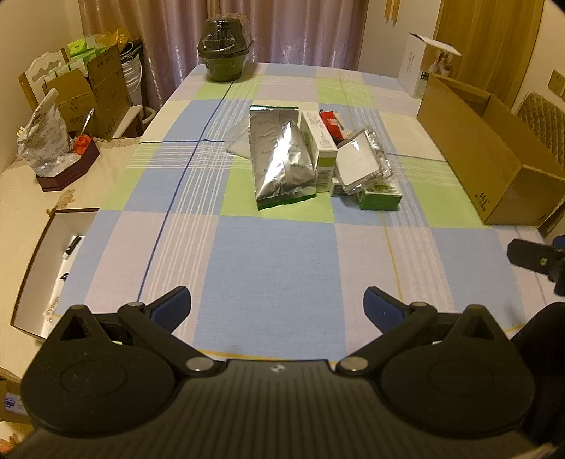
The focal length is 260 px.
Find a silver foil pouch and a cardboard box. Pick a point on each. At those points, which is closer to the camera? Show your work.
Silver foil pouch: pixel (281, 161), depth ~ 34.1 cm
Cardboard box: pixel (426, 56), depth ~ 52.0 cm
Comparison: 34.1 < 52.0
Answer: silver foil pouch
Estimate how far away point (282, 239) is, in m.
0.313
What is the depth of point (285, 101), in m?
0.542
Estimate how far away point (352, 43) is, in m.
1.280
